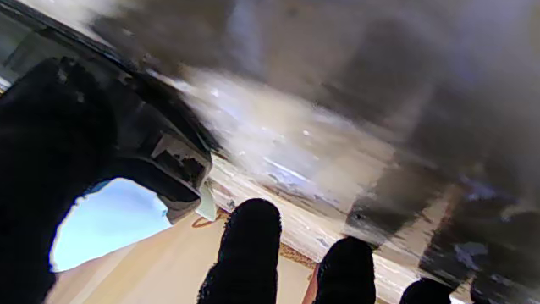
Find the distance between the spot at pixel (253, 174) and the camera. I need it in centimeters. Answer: 17 cm
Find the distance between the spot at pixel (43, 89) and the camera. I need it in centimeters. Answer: 8 cm
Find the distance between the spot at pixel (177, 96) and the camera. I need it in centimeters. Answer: 11 cm
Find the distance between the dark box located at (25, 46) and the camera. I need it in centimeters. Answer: 11 cm
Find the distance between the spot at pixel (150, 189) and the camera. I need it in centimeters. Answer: 12 cm
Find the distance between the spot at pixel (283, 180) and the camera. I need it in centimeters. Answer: 13 cm
